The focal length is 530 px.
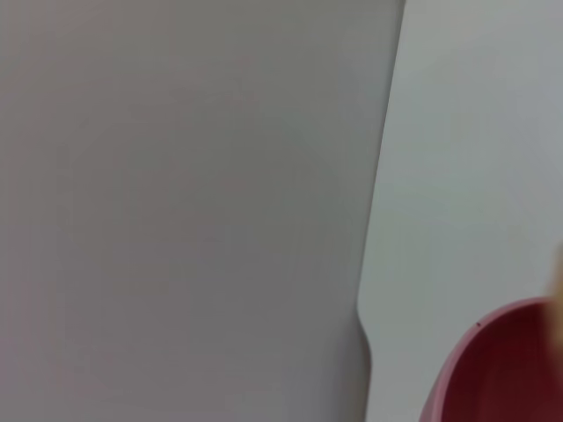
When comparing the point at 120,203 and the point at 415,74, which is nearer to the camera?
the point at 120,203

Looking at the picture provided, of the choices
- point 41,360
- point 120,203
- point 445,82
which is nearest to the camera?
point 41,360

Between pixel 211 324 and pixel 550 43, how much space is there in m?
0.327

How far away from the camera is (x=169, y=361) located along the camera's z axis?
1.060 feet

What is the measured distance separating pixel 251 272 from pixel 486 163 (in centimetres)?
19.3

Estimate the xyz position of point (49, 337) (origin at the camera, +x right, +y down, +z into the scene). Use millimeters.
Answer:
(-118, 65, 283)

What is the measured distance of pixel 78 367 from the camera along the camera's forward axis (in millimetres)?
288

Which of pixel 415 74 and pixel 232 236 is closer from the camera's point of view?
pixel 232 236

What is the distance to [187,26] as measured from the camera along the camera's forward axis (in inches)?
15.38

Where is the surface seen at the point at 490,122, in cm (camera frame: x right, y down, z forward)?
(16.7, -7.1, 42.0)

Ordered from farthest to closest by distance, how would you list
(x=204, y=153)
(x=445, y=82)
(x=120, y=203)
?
(x=445, y=82) → (x=204, y=153) → (x=120, y=203)

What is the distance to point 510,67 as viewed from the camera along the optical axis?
430 millimetres

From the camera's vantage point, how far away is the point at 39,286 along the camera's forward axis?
286mm

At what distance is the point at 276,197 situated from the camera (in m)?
0.413

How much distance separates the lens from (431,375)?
357 mm

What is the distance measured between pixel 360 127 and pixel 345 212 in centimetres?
9.2

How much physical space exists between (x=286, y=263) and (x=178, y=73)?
15.8 cm

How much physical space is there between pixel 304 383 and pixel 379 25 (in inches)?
14.75

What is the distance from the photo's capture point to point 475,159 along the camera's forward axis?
16.28 inches

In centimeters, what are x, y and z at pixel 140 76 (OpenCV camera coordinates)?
(-8.9, -9.0, 35.4)

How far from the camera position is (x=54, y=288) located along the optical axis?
29.1 cm

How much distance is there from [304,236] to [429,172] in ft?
0.390

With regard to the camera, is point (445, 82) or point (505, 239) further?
point (445, 82)
